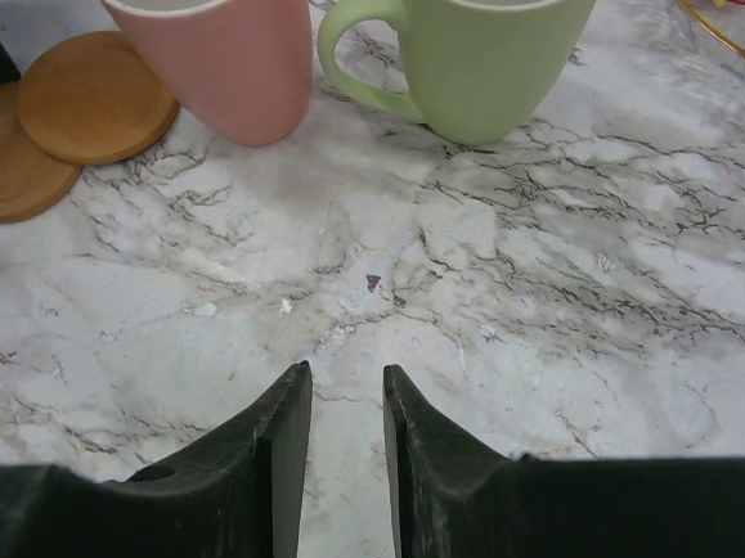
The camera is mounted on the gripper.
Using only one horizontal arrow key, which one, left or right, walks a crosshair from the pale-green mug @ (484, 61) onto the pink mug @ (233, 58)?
left
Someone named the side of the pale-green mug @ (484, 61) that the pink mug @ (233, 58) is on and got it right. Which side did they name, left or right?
left
